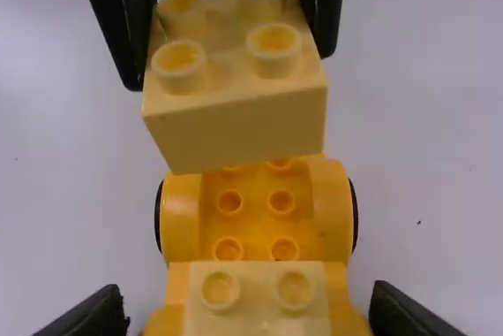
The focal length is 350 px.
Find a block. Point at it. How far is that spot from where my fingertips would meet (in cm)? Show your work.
Where the fingertips would meet: at (247, 302), depth ≈ 9.5 cm
Block: at (236, 87), depth ≈ 6.1 cm
Forward = object depth − fingertip depth = 6.1 − 9.5 = -3.4 cm
Right of the fingertips ≈ -0.2 cm
Down from the fingertips ≈ -5.0 cm
Straight-line distance = √(forward² + right² + down²) = √((-3.4)² + (-0.2)² + (-5.0)²) = 6.0 cm
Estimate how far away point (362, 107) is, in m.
0.159
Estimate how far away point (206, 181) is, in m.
0.105
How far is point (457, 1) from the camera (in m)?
0.204
